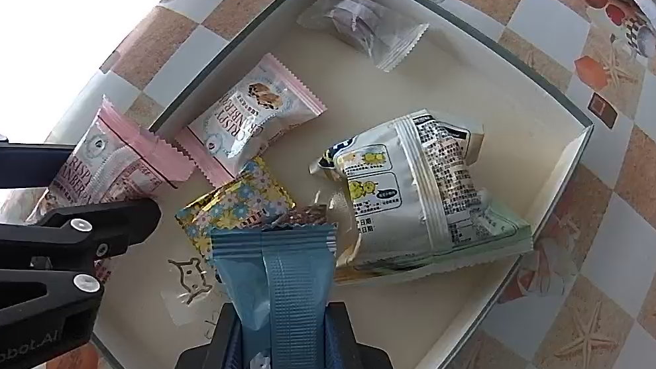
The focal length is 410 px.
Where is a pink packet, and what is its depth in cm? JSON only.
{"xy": [271, 99], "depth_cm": 23.5}
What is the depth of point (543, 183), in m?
0.219
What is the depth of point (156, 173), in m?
0.150
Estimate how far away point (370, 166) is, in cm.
18.2
